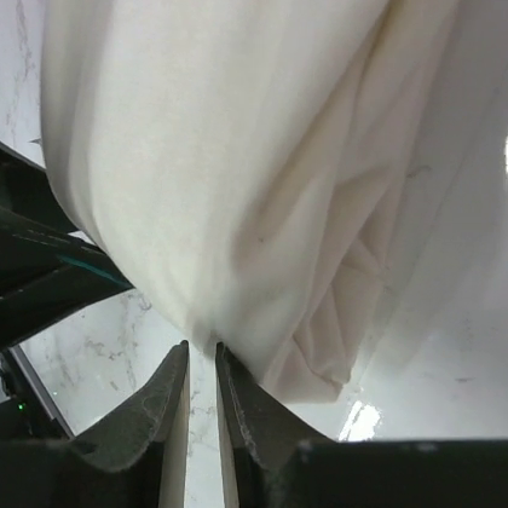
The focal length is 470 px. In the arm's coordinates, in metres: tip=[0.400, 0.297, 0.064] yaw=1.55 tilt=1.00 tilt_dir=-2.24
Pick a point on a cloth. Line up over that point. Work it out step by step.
Cloth: pixel (227, 139)
Going straight down, the gripper lands at: (209, 354)
Error right in the image: about 0.008 m
Error up in the image: about 0.065 m
Image right, in the arm's axes = (cos(yaw), sin(yaw)) = (cos(1.55), sin(1.55)) = (0.021, 1.000)
Image up, in the arm's axes = (-sin(yaw), cos(yaw)) = (-1.000, 0.021)
Move = error right * image right + error up * image up = 0.008 * (0.021, 1.000) + 0.065 * (-1.000, 0.021) = (-0.065, 0.009) m
Goal = tip + move = (0.400, 0.297) + (-0.065, 0.009) = (0.335, 0.306) m
Distance to move = sqrt((-0.065)^2 + 0.009^2) = 0.066 m
Already lined up (within 0.02 m)? 0.066 >= 0.02, so no
